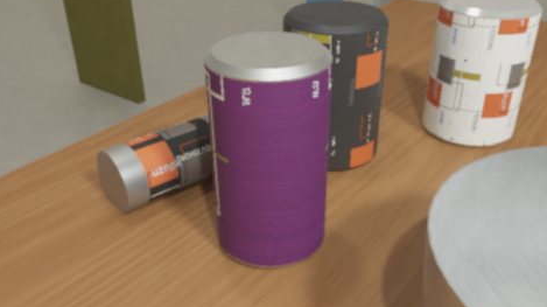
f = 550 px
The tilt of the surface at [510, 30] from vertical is 0°.
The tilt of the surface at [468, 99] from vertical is 0°.
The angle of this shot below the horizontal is 30°.
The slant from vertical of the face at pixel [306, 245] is 0°.
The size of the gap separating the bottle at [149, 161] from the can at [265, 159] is 4 cm.
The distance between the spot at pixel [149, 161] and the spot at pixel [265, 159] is 11 cm.
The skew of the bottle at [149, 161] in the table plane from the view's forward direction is 50°.
